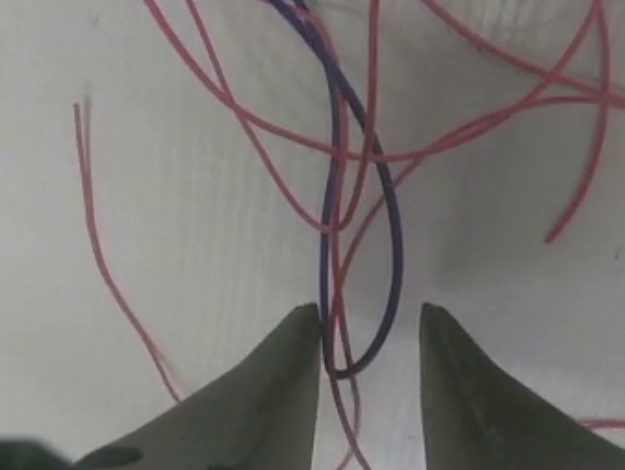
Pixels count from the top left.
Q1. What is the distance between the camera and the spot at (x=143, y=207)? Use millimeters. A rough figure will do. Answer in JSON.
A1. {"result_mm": 183}

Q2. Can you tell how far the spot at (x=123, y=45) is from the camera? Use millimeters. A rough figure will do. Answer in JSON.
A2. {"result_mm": 171}

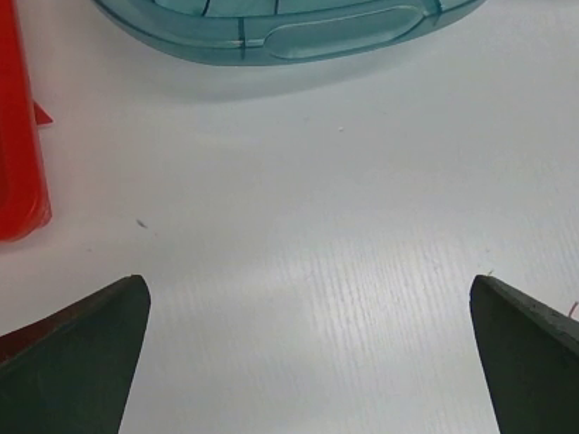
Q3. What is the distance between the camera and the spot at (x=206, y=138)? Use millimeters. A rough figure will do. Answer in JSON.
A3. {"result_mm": 341}

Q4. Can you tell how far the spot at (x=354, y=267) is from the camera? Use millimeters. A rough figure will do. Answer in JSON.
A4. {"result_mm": 336}

